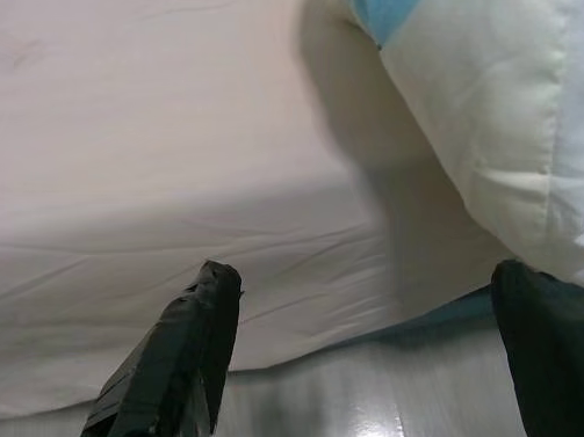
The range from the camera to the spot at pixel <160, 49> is 10.9 inches.
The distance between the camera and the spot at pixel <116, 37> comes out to 11.1 inches.
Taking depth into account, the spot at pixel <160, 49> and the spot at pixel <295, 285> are 6.1 inches apart.
